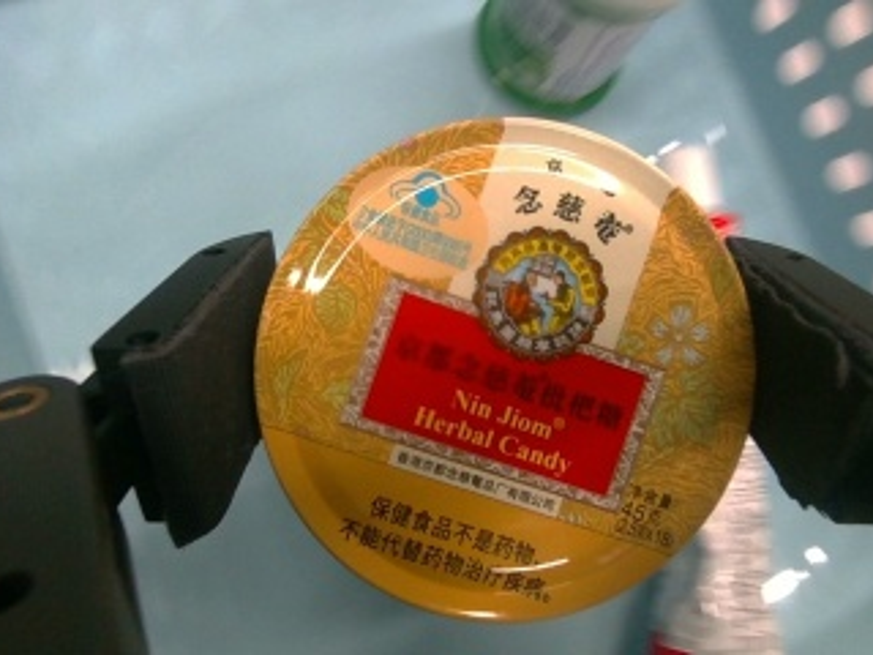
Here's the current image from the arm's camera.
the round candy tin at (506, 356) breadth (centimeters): 6
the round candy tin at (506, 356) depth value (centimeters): 8
